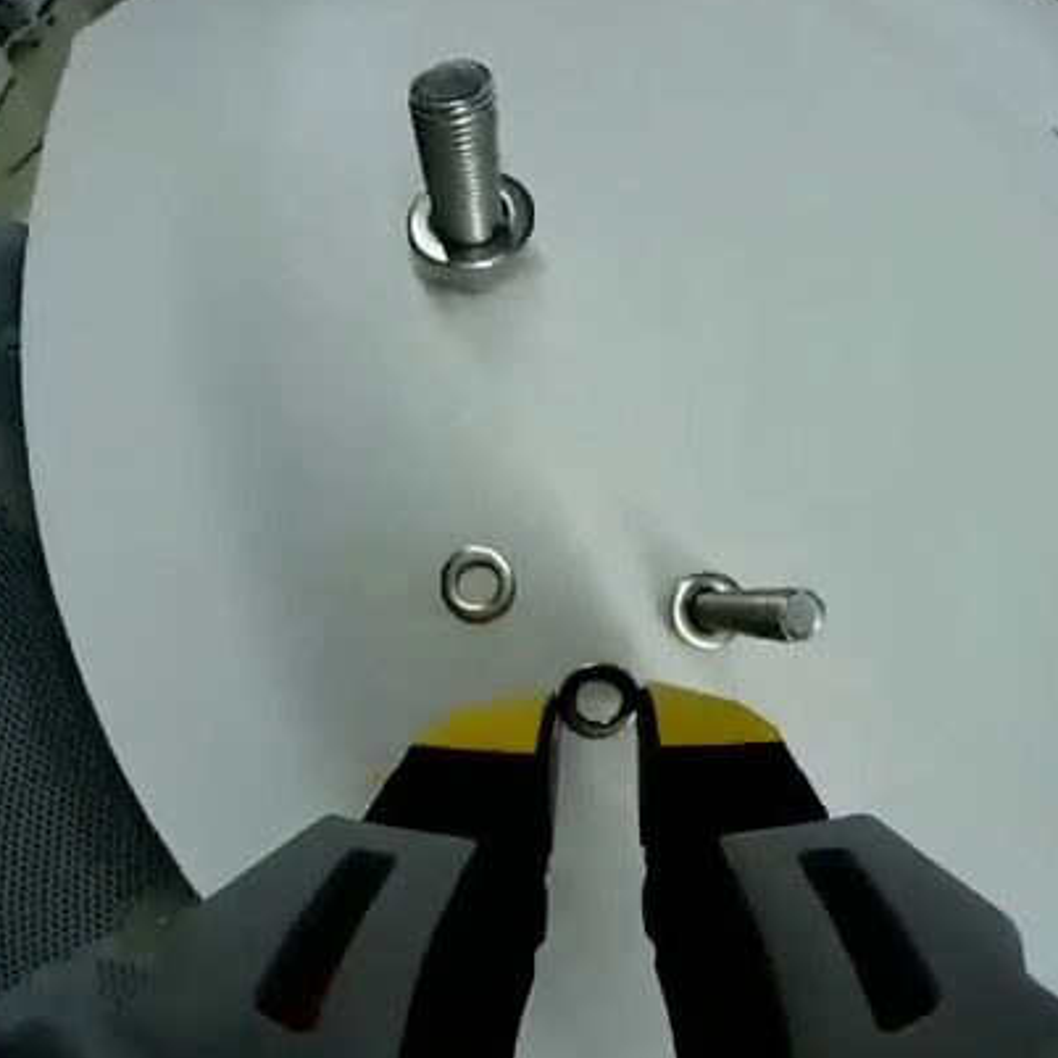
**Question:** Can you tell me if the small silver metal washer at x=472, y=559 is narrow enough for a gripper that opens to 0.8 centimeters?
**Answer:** no

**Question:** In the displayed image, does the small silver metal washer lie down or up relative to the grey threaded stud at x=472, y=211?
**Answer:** down

